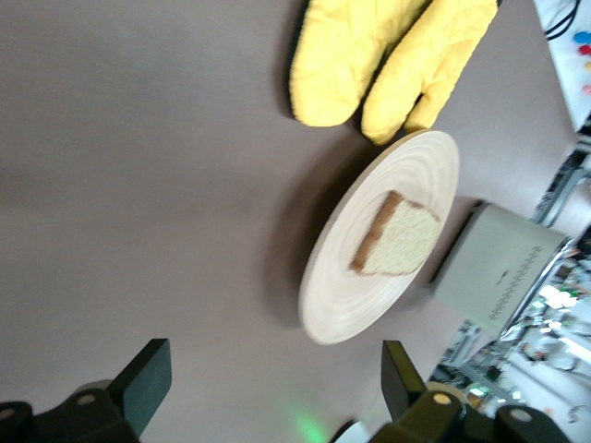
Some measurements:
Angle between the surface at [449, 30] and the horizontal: 13°
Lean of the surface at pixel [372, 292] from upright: 77°
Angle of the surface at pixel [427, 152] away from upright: 64°
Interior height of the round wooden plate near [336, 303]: 3 cm
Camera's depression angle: 37°
